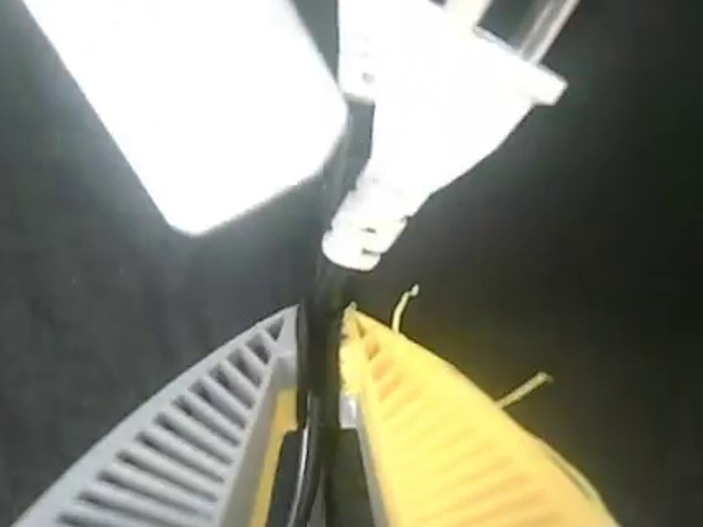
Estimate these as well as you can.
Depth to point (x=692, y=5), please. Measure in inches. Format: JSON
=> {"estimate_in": 3.8}
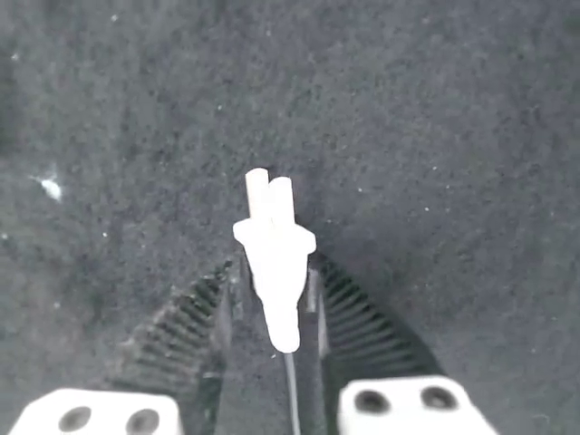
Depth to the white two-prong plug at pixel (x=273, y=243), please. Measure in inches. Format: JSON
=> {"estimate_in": 4.4}
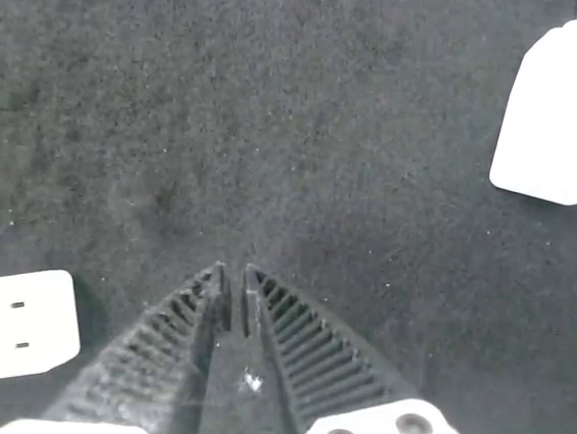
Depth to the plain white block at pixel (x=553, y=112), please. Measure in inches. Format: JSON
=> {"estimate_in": 5.8}
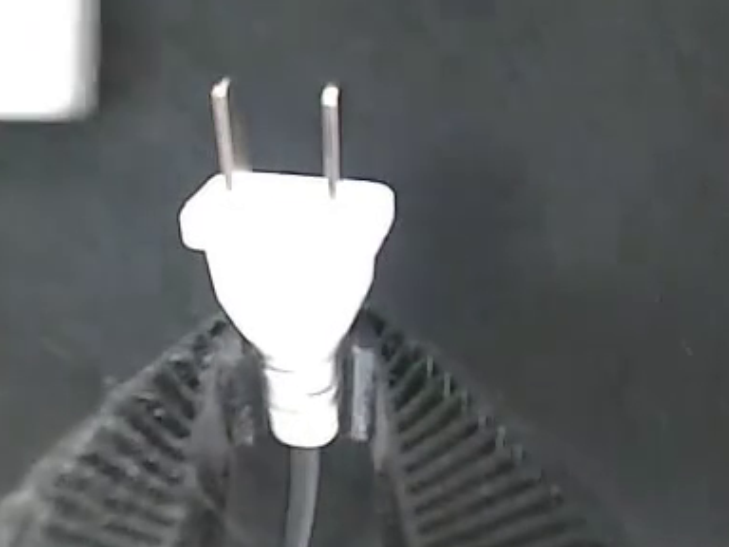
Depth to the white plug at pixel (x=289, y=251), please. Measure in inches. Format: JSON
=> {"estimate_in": 4.5}
